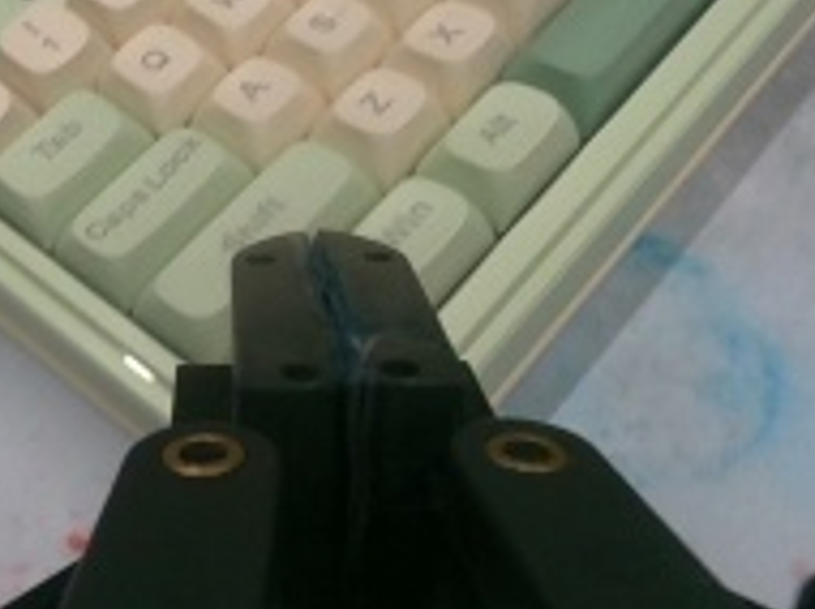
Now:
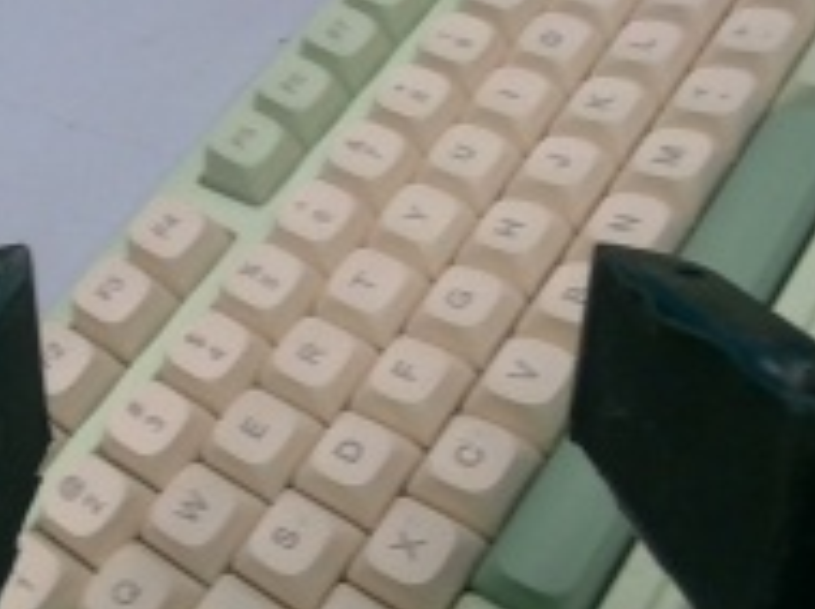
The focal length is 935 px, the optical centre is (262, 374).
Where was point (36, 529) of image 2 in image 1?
[60, 11]
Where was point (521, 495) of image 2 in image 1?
[559, 7]
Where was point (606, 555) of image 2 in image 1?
[639, 55]
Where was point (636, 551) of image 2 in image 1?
[660, 67]
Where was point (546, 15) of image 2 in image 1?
out of view
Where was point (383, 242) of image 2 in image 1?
out of view
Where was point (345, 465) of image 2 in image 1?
out of view
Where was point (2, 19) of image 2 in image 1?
out of view
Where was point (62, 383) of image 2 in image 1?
out of view
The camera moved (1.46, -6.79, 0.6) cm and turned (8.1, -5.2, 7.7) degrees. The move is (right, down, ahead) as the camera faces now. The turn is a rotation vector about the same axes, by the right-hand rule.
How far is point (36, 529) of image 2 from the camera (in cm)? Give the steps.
Match in image 1: (60, 11)
Lens distortion: small
Without the rotation = (60, 11) rotated by (-8.1, 5.2, -7.7) degrees = (118, 183)
Parallax in y = 183 − 529 = -346 px
Pixels from centre = 183 − 374 = -191 px
Depth = (focal length × move down − pixels from centre × move ahead) ÷ parallax = (935 × (-6.79) − (-191) × 0.6) ÷ (-346) = (-6348.65 − (-114.6)) ÷ (-346) = -6234.05 ÷ (-346) = 18.0 cm
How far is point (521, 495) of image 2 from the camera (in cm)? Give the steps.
Match in image 1: (559, 7)
Lens distortion: small
Without the rotation = (559, 7) rotated by (-8.1, 5.2, -7.7) degrees = (596, 103)
Parallax in y = 103 − 495 = -392 px
Pixels from centre = 103 − 374 = -271 px
Depth = (focal length × move down − pixels from centre × move ahead) ÷ parallax = (935 × (-6.79) − (-271) × 0.6) ÷ (-392) = (-6348.65 − (-162.6)) ÷ (-392) = -6186.05 ÷ (-392) = 15.8 cm
